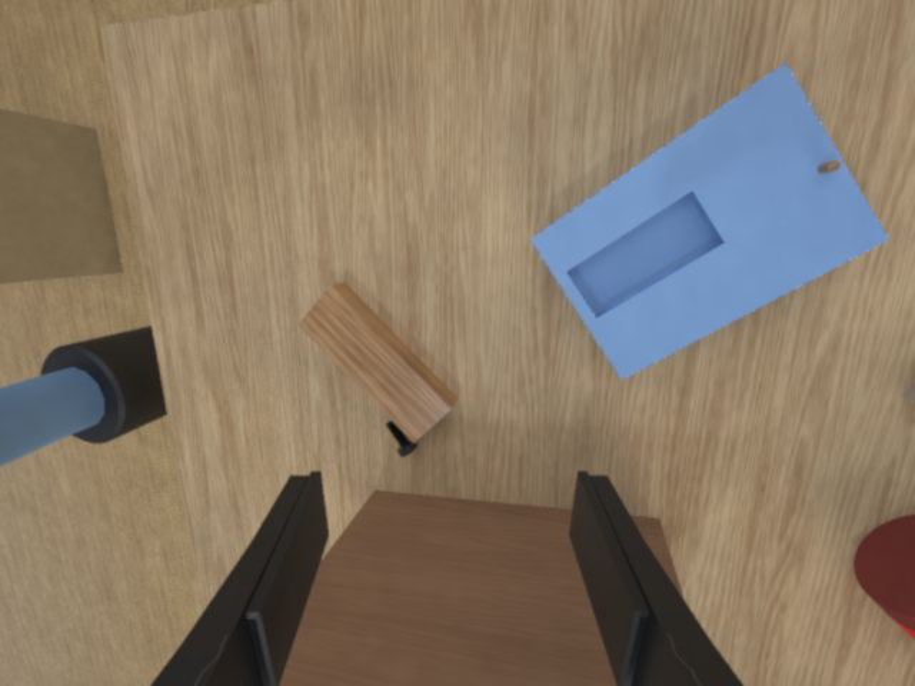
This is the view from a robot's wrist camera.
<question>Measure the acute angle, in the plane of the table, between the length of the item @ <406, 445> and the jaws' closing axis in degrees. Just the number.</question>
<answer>56</answer>
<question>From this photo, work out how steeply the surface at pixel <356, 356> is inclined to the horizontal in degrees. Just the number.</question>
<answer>0</answer>
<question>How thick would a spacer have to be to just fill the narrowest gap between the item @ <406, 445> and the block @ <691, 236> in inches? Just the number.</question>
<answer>6</answer>
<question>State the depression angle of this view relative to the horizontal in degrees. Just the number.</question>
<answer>70</answer>
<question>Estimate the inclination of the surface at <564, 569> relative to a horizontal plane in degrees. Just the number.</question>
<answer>90</answer>
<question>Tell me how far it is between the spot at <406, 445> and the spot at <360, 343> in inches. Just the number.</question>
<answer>3</answer>
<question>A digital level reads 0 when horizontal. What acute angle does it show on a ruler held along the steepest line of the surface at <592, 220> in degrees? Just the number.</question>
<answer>0</answer>
